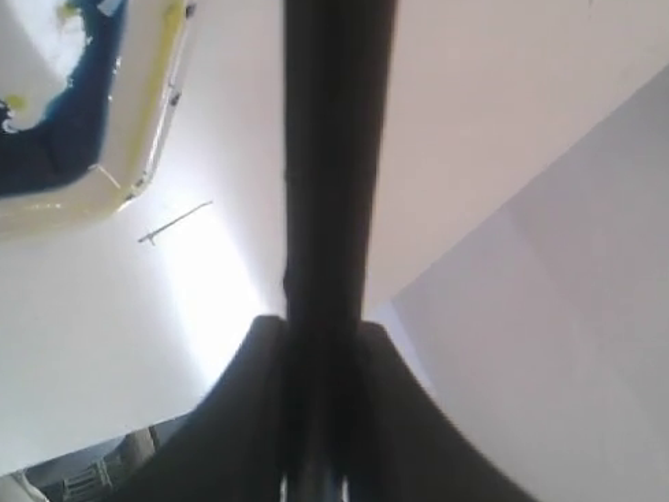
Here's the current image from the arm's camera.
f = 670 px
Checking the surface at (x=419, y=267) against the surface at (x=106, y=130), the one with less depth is the surface at (x=106, y=130).
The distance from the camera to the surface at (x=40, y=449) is 45 cm.
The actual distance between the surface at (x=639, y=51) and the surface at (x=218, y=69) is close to 25 cm.
